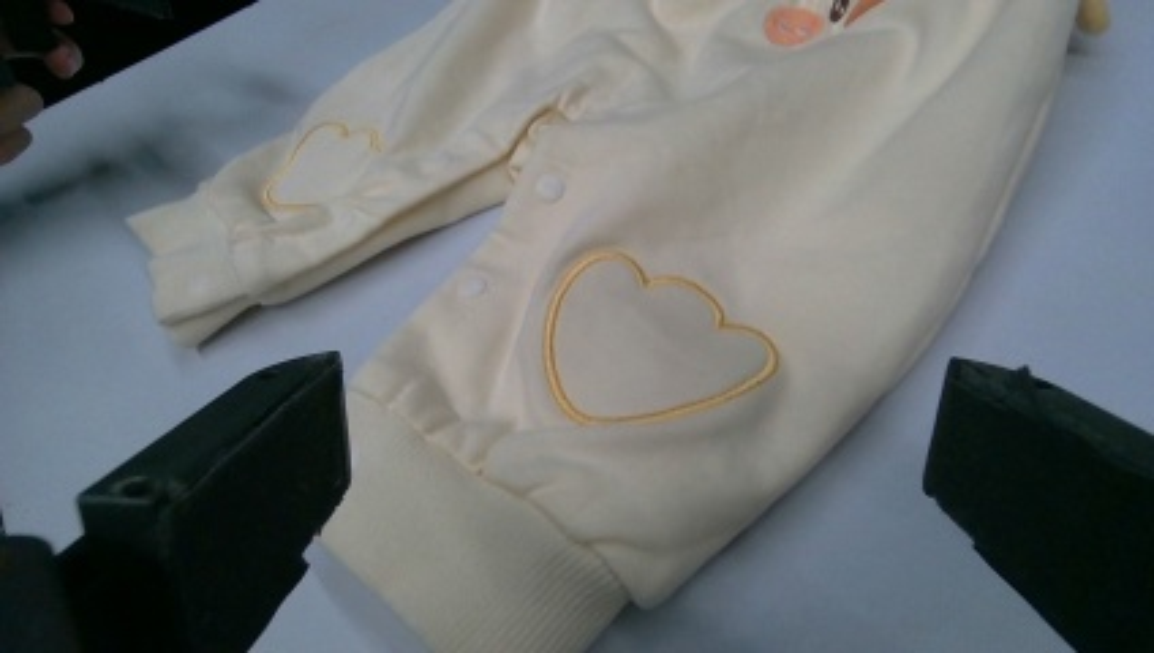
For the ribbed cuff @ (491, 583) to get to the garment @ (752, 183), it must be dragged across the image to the right.
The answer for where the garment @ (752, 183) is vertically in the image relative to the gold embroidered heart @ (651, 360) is up.
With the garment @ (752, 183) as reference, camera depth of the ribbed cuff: closer.
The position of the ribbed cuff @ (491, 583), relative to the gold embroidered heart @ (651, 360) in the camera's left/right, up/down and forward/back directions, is 38 millimeters left, 47 millimeters down and 24 millimeters back.
